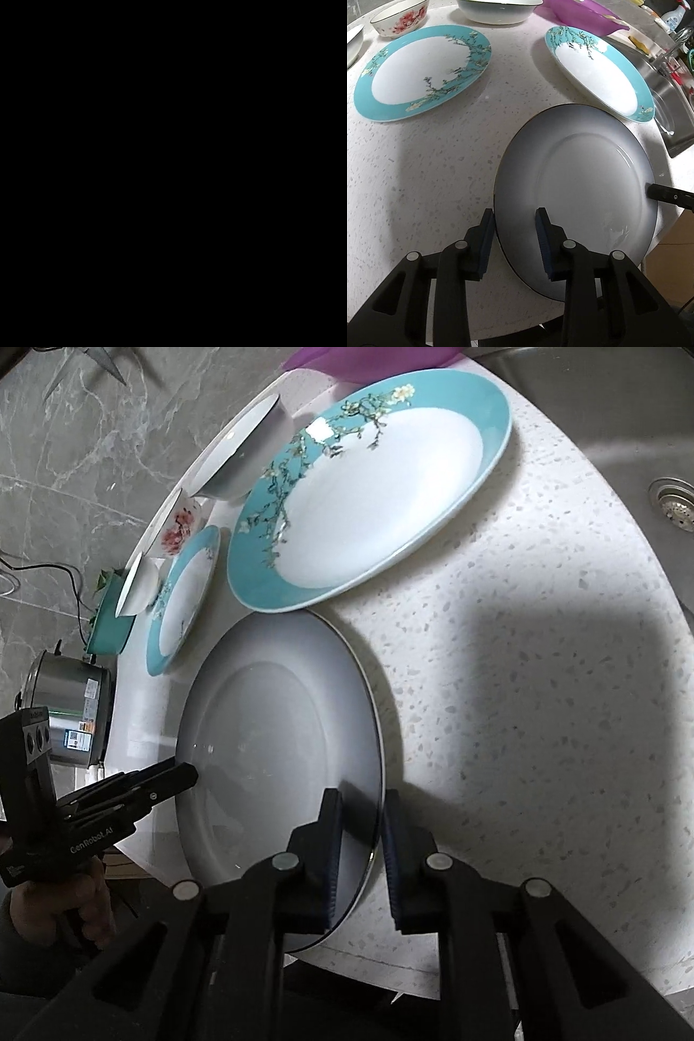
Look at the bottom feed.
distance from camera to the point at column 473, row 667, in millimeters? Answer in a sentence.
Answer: From where the picture was taken, the point at column 473, row 667 is about 120 millimeters away.
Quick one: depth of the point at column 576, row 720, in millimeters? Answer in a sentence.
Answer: From where the picture was taken, the point at column 576, row 720 is about 90 millimeters away.
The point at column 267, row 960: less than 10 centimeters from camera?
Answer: Yes.
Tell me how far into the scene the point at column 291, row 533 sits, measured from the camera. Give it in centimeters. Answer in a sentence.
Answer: Along the camera's viewing axis, the point at column 291, row 533 is 21.0 centimeters out.
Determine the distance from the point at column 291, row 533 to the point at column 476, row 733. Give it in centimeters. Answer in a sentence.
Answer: The point at column 476, row 733 lies at a distance from the point at column 291, row 533 of about 18.3 centimeters.
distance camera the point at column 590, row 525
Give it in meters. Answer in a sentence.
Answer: The distance from the camera to the point at column 590, row 525 is 0.100 meters.
